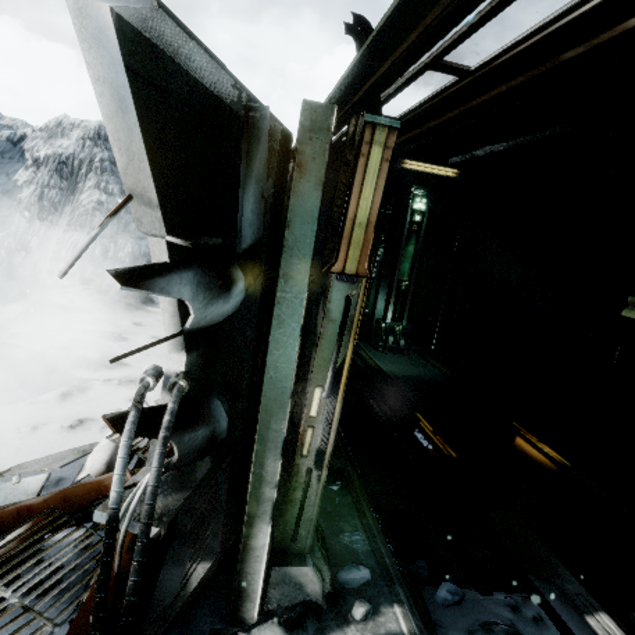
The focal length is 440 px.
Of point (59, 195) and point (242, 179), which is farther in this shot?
point (59, 195)

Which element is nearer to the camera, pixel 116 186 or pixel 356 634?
pixel 356 634

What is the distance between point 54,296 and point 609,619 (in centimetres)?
1068

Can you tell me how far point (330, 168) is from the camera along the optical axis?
409 inches

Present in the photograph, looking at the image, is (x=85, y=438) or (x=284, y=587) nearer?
(x=284, y=587)

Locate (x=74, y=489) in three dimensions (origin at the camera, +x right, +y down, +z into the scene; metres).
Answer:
(-1.84, 1.30, 3.30)

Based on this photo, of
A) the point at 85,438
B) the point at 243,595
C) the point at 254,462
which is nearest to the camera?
the point at 254,462

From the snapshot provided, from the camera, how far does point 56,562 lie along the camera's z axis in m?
2.65

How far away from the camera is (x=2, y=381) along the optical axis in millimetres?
5640

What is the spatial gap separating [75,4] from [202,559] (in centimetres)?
276

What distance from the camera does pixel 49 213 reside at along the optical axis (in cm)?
1297

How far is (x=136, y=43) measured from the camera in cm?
138

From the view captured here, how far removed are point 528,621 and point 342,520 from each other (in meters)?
1.54

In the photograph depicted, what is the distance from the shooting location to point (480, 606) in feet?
11.0

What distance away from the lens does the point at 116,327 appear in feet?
28.2

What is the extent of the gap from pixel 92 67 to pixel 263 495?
1941mm

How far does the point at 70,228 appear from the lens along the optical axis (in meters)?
12.6

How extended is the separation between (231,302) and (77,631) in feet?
5.64

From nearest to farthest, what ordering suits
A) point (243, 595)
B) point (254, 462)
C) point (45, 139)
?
1. point (254, 462)
2. point (243, 595)
3. point (45, 139)

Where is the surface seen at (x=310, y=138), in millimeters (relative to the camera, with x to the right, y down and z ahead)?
(-33, -767, 1930)

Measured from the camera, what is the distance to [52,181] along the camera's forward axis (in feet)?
43.7

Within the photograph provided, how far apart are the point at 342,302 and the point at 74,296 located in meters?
9.82

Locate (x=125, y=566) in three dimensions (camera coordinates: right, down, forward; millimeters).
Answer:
(-1074, 1392, 2431)
